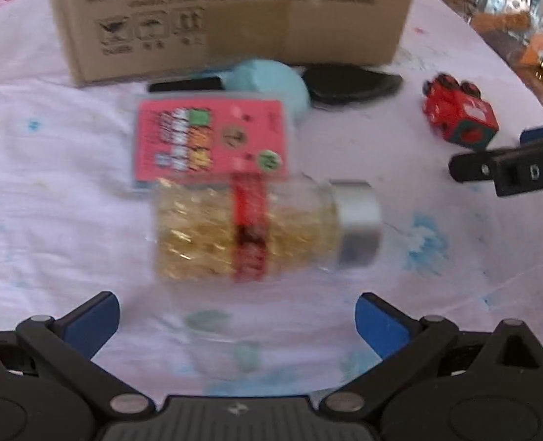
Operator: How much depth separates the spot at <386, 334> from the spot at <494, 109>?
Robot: 164 millimetres
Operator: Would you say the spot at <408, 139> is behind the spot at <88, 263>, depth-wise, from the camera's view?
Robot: yep
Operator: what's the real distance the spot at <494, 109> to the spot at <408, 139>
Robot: 126 millimetres
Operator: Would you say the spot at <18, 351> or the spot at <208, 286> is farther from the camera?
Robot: the spot at <208, 286>
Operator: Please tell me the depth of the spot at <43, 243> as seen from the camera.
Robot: 156 millimetres
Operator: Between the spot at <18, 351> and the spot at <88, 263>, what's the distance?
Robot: 83 millimetres
